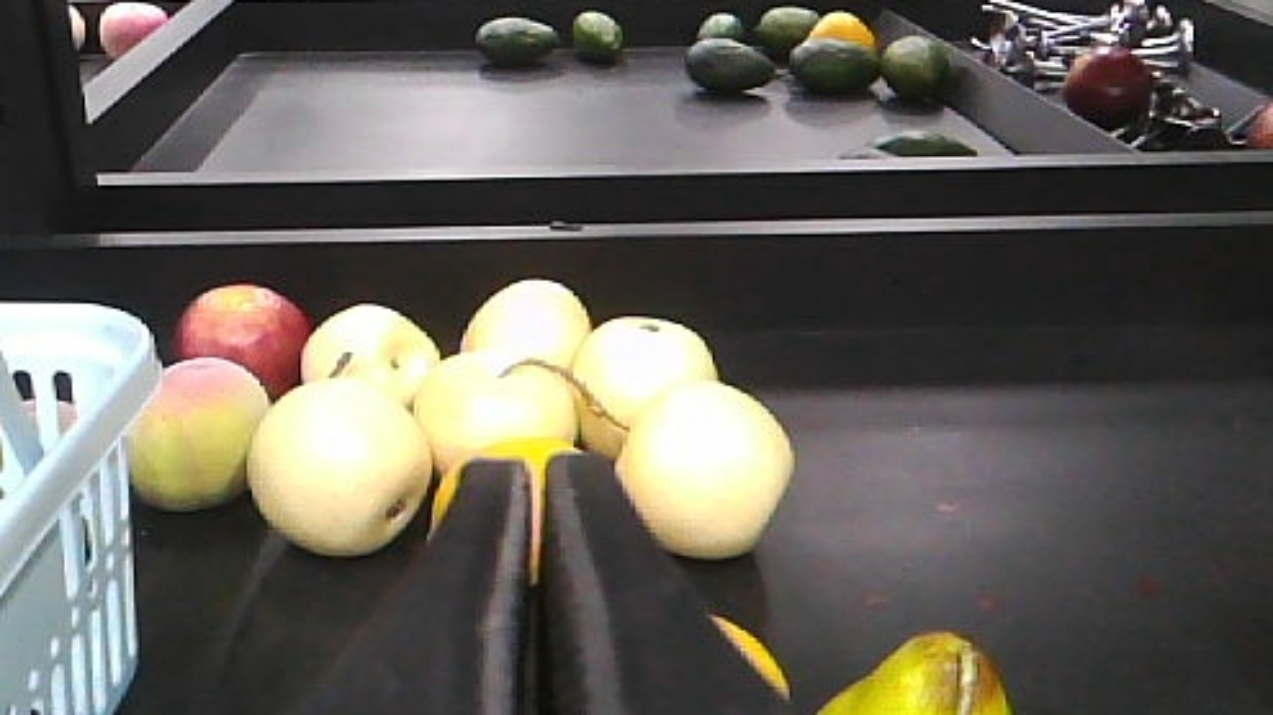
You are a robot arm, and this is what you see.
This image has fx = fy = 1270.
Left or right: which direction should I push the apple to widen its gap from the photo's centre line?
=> left
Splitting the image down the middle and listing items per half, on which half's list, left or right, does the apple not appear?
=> right
